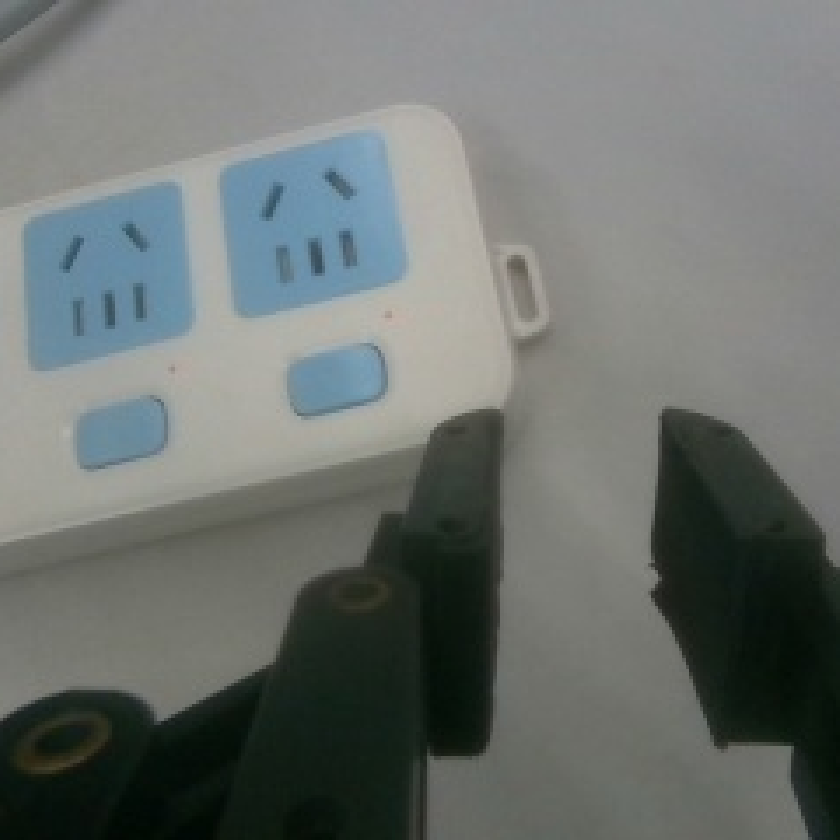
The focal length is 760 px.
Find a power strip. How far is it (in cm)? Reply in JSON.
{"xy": [124, 362], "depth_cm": 14.4}
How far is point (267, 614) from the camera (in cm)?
15.9
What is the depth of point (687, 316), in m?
0.166
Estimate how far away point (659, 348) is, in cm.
16.5
